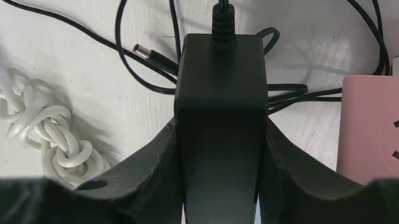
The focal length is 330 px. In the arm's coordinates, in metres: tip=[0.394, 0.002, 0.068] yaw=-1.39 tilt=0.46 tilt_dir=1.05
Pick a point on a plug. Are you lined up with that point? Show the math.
Plug: at (220, 124)
Going straight down, the gripper lands at: (220, 118)
Error right in the image ≈ 0.010 m
Error up in the image ≈ 0.023 m
Image right, in the arm's axes = (cos(yaw), sin(yaw)) = (cos(-1.39), sin(-1.39)) = (0.180, -0.984)
Image up, in the arm's axes = (-sin(yaw), cos(yaw)) = (0.984, 0.180)
Move = error right * image right + error up * image up = 0.010 * (0.180, -0.984) + 0.023 * (0.984, 0.180) = (0.024, -0.006) m
Goal = tip + move = (0.394, 0.002) + (0.024, -0.006) = (0.418, -0.004) m
Distance to move = sqrt(0.024^2 + (-0.006)^2) = 0.025 m
Lined up (within 0.02 m)? 0.025 >= 0.02, so no
